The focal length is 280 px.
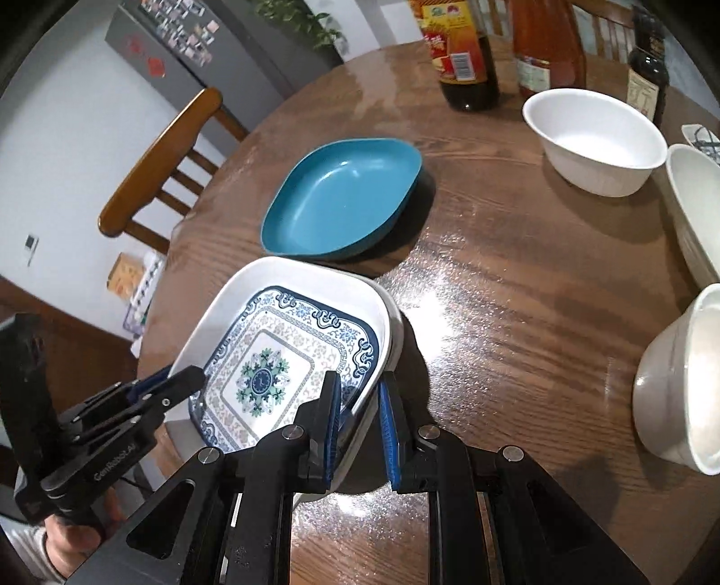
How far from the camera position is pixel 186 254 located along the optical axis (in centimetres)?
33.3

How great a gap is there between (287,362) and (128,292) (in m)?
1.660

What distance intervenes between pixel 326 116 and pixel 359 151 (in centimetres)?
17.1

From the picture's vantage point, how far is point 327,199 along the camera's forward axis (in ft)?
0.754

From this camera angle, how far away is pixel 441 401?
0.460 ft

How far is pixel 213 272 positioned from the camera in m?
0.279

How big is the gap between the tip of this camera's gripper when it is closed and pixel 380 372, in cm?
1.4

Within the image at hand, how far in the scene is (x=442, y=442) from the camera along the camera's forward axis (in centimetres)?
7.4

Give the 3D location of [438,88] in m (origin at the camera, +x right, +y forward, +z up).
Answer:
(0.101, 0.254, 0.272)

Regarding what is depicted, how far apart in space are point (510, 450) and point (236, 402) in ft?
0.525

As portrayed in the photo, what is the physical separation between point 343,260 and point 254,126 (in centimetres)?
138.5

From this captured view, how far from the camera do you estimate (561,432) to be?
4.12 inches

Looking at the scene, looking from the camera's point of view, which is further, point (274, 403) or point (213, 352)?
point (213, 352)

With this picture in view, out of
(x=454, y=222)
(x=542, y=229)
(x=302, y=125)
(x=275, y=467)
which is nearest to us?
(x=275, y=467)

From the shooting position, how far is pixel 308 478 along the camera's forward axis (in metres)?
0.067

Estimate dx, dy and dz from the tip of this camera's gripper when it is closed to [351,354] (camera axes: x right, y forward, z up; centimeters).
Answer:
(-0.4, 1.6, 1.2)

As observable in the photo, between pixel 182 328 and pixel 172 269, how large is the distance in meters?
0.128

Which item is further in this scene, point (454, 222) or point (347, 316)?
point (454, 222)

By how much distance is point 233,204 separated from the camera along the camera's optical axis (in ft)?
1.062

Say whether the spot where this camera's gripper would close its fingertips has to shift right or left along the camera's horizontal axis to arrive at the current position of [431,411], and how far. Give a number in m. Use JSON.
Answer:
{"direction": "right", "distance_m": 0.039}

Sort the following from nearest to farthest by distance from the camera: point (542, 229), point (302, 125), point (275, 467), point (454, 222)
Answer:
point (275, 467) < point (542, 229) < point (454, 222) < point (302, 125)

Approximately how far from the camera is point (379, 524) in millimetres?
124

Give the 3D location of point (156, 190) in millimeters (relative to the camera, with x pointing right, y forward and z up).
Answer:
(-481, 494, 281)

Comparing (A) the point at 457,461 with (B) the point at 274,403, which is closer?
(A) the point at 457,461

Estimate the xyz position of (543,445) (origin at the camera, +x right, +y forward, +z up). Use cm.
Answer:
(9.6, 10.7, -7.1)

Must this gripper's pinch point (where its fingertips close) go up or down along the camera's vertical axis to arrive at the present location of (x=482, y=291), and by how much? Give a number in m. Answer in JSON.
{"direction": "up", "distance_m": 0.046}

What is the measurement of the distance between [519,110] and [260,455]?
33.2cm
